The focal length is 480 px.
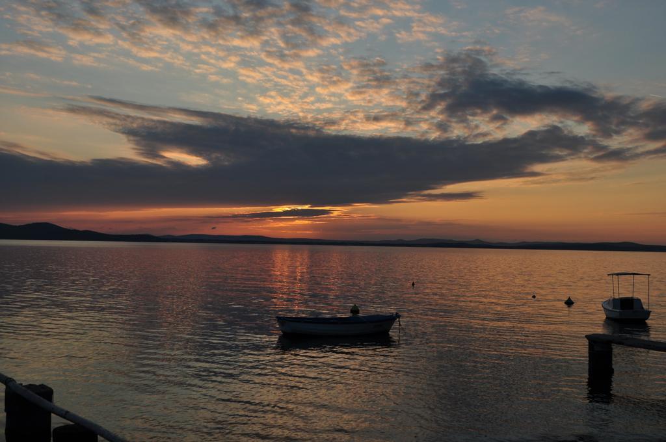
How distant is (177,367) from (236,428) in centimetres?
1046

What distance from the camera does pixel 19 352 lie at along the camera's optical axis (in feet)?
103

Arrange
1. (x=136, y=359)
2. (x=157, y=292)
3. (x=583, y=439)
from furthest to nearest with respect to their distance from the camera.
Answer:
(x=157, y=292)
(x=136, y=359)
(x=583, y=439)

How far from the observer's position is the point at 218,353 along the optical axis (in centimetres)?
3312

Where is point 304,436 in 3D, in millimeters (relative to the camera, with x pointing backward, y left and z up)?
(-19531, 1148, -8752)

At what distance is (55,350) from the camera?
32281 millimetres

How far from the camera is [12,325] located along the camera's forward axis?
40375mm

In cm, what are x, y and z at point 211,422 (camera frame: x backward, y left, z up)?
(-2062, 520, -866)

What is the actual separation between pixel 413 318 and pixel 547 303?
24944 mm

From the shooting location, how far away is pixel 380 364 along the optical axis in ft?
105

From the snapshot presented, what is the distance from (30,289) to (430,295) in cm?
5793

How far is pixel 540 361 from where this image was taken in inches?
1288

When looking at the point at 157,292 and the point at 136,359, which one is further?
the point at 157,292

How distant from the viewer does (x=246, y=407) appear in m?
22.5

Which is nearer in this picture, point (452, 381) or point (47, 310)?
point (452, 381)

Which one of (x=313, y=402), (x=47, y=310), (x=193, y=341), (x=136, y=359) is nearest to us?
(x=313, y=402)

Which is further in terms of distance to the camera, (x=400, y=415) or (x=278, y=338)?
(x=278, y=338)

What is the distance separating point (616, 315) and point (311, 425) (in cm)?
4504

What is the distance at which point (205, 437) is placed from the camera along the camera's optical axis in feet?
63.0

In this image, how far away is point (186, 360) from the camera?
1214 inches

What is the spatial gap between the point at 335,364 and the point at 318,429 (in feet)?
38.1

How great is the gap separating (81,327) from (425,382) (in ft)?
97.0

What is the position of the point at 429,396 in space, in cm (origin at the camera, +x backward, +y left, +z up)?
(-2481, -498, -904)
